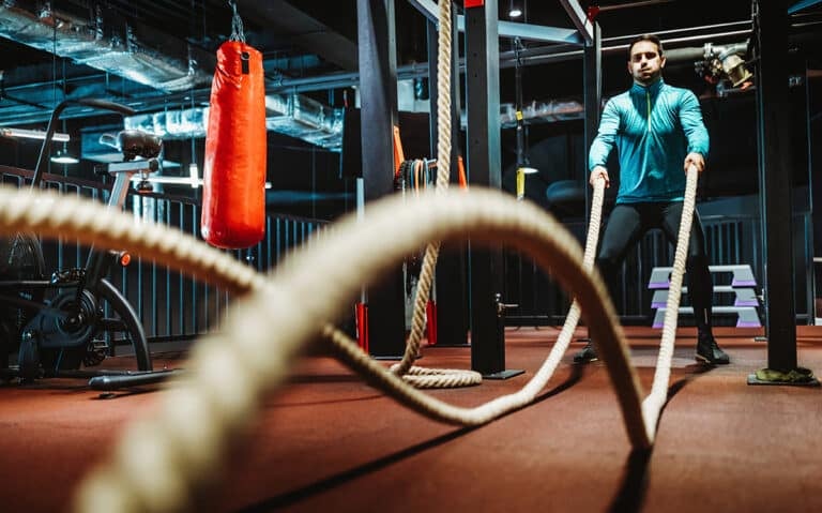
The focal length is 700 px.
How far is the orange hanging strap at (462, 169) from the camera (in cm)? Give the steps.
Opposite edges: (458, 155), (463, 188)
Actual span parallel to the image plane ~ 19.8 cm
Apparent span = sqrt((463 - 458)**2 + (188 - 155)**2) = 33 px
Depth = focal length * actual span / apparent span = 700 * 19.8 / 33 = 420.0 cm
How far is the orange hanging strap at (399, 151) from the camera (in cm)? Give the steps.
Opposite edges: (395, 125), (398, 173)
Actual span parallel to the image plane ~ 24.1 cm
Apparent span = sqrt((398 - 395)**2 + (173 - 125)**2) = 48 px
Depth = focal length * actual span / apparent span = 700 * 24.1 / 48 = 351.5 cm
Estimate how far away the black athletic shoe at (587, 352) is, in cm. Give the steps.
Opposite edges: (572, 358), (598, 358)
Actual span parallel to the image plane ~ 12.9 cm
Apparent span = 598 - 572 = 26 px
Depth = focal length * actual span / apparent span = 700 * 12.9 / 26 = 347.3 cm
